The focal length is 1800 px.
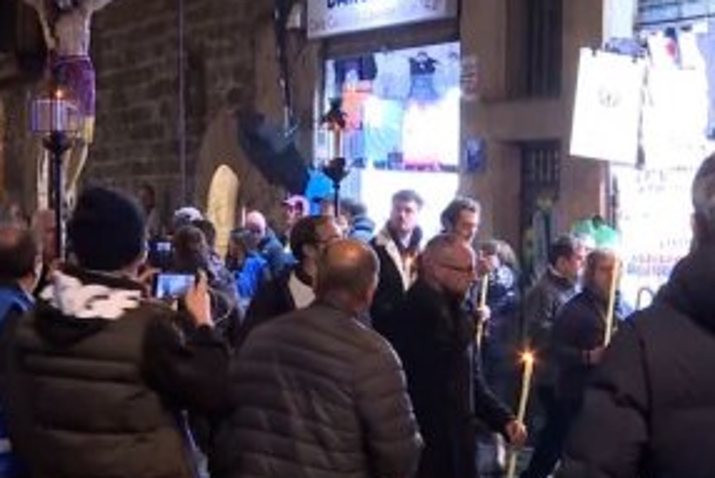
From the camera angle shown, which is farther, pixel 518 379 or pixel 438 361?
pixel 518 379

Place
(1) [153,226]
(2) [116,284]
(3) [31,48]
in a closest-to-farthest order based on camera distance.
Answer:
1. (2) [116,284]
2. (1) [153,226]
3. (3) [31,48]

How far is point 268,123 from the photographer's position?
60.1 ft

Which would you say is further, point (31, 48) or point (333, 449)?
point (31, 48)

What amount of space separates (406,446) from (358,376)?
26 cm

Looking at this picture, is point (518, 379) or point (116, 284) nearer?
point (116, 284)

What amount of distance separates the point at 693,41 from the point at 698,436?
9316mm

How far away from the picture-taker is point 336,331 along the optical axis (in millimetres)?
5435

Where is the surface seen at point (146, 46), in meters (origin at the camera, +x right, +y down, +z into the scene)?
(-2.68, -2.45, 22.74)

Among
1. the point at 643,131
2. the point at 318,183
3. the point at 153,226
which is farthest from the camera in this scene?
the point at 153,226

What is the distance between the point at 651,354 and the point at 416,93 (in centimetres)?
1371

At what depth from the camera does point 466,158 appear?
1551 cm

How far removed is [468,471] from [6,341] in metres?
1.97

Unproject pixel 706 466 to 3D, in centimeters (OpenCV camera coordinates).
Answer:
(65, 43, 343)

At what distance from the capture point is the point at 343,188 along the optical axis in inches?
667

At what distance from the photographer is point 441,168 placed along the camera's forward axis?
1649 cm

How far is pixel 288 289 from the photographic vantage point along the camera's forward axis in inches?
330

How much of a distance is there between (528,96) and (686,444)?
38.5ft

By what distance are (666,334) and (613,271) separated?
6987mm

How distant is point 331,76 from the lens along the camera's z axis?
17951 millimetres

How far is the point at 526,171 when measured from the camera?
15302 millimetres

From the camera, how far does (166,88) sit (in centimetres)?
2210

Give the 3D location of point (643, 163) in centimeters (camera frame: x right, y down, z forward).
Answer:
(192, -50, 1225)
